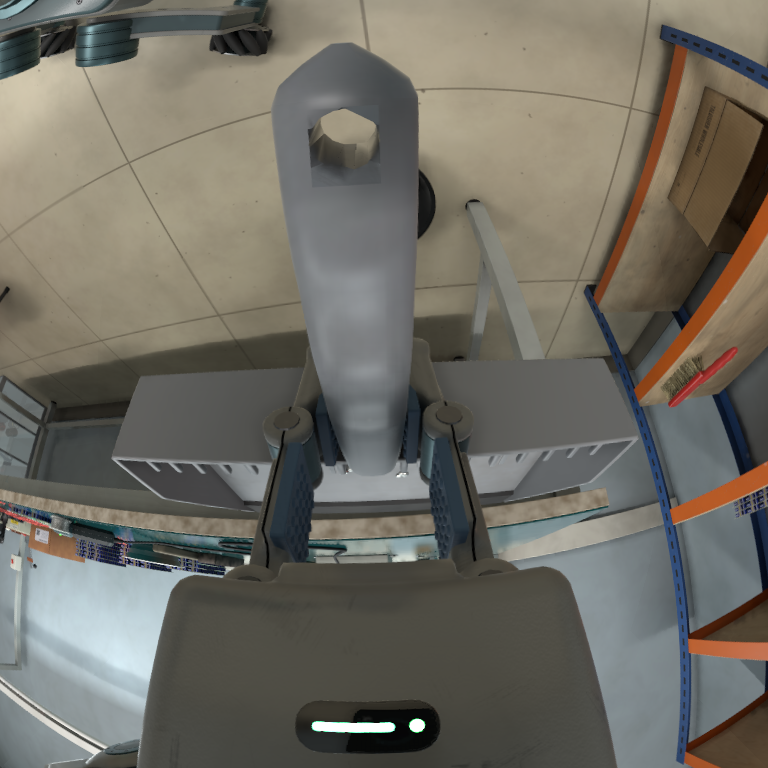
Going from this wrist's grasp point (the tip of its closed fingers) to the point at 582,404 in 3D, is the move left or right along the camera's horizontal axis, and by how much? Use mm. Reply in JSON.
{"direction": "right", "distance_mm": 96}

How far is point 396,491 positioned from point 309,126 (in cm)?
27.1

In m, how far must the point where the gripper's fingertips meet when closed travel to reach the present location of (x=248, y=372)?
0.063

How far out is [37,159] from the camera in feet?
1.654

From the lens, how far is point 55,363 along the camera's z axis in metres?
1.257

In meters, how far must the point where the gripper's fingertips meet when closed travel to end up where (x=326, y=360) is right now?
0.063

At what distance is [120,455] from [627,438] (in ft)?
0.750

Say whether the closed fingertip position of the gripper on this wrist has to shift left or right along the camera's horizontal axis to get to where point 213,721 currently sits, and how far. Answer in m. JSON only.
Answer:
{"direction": "left", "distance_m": 0.018}

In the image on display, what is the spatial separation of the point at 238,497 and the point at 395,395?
0.821 feet

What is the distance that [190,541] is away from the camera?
0.514m

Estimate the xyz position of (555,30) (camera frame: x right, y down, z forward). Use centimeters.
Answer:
(34.0, -70.1, 41.9)

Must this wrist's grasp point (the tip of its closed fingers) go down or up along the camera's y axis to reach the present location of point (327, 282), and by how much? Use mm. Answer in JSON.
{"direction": "up", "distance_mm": 17}

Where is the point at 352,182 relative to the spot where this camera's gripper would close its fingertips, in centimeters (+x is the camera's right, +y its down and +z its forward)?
(0.1, -2.8, -9.3)

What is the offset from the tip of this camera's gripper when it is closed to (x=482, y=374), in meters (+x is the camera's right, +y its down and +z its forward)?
(0.050, -0.005, 0.023)

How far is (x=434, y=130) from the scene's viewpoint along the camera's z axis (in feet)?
2.143

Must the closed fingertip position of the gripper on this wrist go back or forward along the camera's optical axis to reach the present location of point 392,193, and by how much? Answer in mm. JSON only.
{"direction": "back", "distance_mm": 91}

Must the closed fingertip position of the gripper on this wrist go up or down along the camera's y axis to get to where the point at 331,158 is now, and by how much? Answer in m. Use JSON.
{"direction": "up", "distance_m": 0.033}

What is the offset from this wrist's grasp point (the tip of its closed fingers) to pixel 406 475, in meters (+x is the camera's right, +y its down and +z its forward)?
(0.021, 0.063, 0.112)

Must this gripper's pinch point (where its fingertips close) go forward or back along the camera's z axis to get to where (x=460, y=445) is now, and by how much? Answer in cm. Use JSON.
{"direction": "back", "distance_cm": 3.6}

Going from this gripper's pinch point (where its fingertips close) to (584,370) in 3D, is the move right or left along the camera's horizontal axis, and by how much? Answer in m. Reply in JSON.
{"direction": "right", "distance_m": 0.104}
